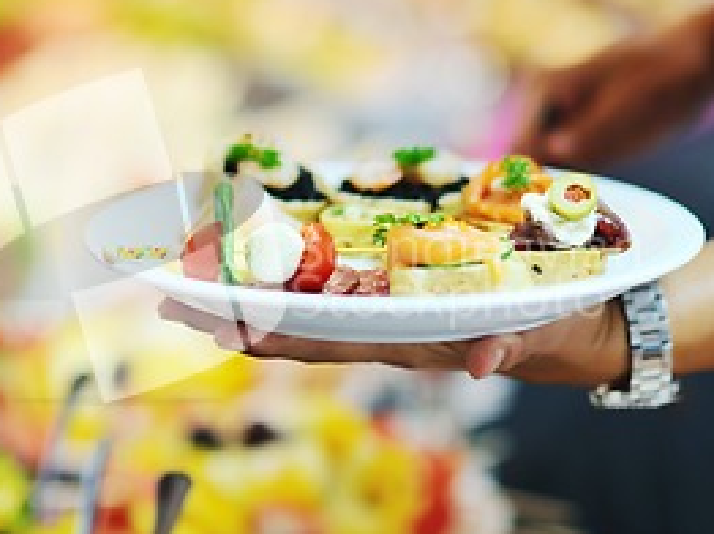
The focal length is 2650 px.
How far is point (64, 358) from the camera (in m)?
1.733
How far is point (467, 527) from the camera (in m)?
1.551
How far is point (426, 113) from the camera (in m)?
2.408
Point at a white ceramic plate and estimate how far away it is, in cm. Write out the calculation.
Pixel: (377, 317)
Endpoints: (88, 246), (693, 257)
Size in pixels = √((693 − 88)² + (257 − 246)²) = 605 px
Physical size ≈ 24.0 cm
Depth = focal length × physical size ÷ size in pixels = 2650 × 24.0 ÷ 605 = 105.1 cm
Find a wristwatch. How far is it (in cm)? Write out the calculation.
Pixel: (644, 355)
Endpoints: (636, 407), (655, 284)
Size in pixels = √((655 − 636)² + (407 − 284)²) = 124 px
Physical size ≈ 5.4 cm
Depth = focal length × physical size ÷ size in pixels = 2650 × 5.4 ÷ 124 = 115.4 cm
